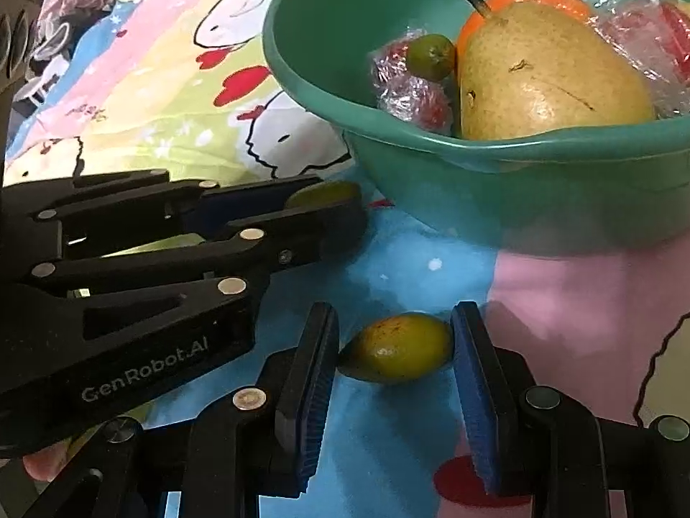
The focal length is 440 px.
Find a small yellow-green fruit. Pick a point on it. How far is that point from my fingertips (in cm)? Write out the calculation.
Where the fingertips would meet: at (397, 323), depth ≈ 12.9 cm
Small yellow-green fruit: at (397, 350), depth ≈ 10.9 cm
Ahead = object depth − fingertip depth = 10.9 − 12.9 = -2.0 cm
Right of the fingertips ≈ 0.0 cm
Down from the fingertips ≈ 0.2 cm
Distance = √(ahead² + right² + down²) = √((-2.0)² + 0.0² + 0.2²) = 2.0 cm
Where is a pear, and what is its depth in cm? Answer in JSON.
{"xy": [546, 75], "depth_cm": 9.5}
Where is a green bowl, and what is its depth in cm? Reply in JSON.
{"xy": [599, 178], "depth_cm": 8.7}
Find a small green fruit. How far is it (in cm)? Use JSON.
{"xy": [432, 54], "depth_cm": 16.0}
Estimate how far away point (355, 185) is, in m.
0.17
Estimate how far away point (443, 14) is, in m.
0.23
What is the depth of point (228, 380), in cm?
14.3
